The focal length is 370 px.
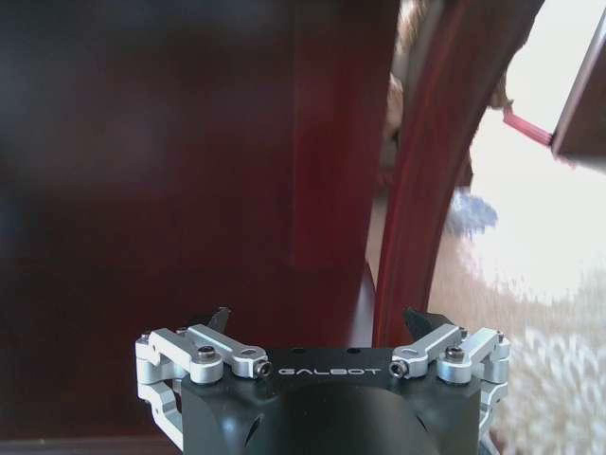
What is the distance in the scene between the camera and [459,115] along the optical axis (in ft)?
1.219

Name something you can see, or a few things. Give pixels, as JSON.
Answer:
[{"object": "curved leg", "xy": [426, 181]}]
